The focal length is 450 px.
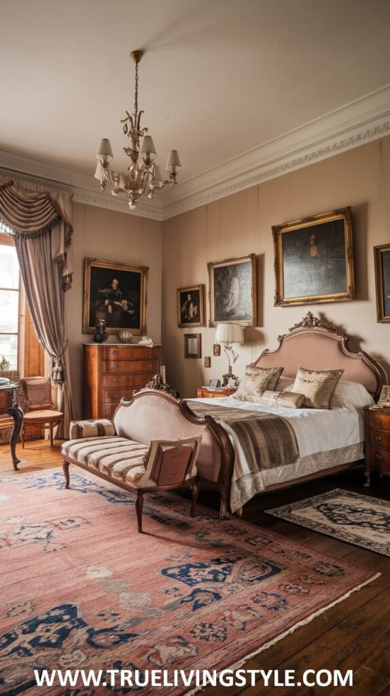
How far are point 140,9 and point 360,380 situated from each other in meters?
3.92

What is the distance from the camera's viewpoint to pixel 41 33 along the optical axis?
382 cm

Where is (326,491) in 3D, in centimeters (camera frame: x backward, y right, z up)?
(-415, 121, -132)

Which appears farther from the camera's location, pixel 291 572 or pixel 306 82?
pixel 306 82

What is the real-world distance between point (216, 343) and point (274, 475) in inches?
120

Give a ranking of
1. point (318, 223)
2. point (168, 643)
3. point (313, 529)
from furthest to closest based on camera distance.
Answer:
point (318, 223)
point (313, 529)
point (168, 643)

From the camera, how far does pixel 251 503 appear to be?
3.78m

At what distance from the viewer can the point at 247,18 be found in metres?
3.67

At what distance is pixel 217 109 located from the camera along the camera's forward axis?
503 cm

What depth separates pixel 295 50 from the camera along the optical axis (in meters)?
4.05

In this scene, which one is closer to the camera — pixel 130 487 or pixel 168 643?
pixel 168 643

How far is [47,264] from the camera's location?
6.50 metres

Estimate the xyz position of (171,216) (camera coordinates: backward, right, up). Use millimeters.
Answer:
(-7746, -403, 2259)

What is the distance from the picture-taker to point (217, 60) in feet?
13.8

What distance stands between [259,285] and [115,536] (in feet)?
13.1

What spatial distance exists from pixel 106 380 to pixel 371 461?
3.75m

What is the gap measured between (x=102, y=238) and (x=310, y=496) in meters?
5.10

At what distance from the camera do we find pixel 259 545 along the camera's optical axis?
9.68ft

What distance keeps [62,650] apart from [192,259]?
19.9 ft

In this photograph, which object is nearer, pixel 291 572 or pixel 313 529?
pixel 291 572

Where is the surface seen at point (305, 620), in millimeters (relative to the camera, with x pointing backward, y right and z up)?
(-2117, 519, -1281)

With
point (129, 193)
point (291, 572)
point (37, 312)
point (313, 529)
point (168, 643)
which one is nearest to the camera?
point (168, 643)

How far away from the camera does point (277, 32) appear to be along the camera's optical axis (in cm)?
383
